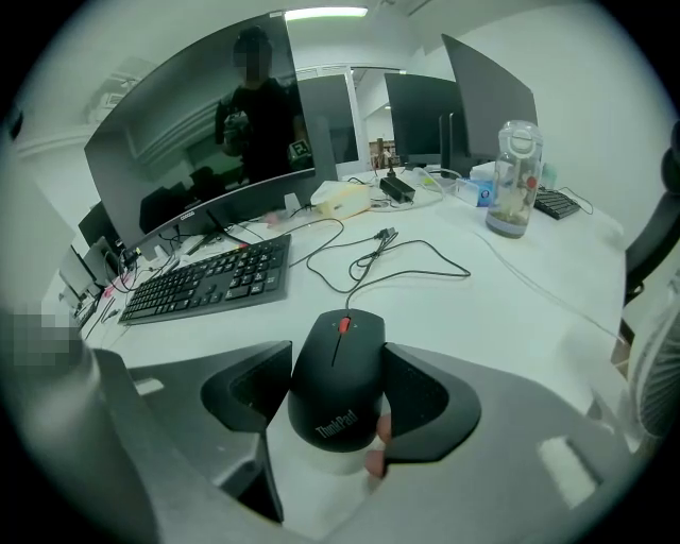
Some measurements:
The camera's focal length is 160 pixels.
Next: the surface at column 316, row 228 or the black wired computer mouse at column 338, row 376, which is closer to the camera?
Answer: The black wired computer mouse at column 338, row 376.
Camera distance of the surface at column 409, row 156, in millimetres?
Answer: Roughly 585 mm.
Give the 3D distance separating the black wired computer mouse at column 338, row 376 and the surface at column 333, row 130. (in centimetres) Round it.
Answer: Roughly 73 cm.
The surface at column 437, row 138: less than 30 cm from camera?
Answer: No.
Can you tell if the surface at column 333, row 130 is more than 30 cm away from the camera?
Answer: Yes.
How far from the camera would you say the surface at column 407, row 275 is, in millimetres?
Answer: Roughly 181 mm.
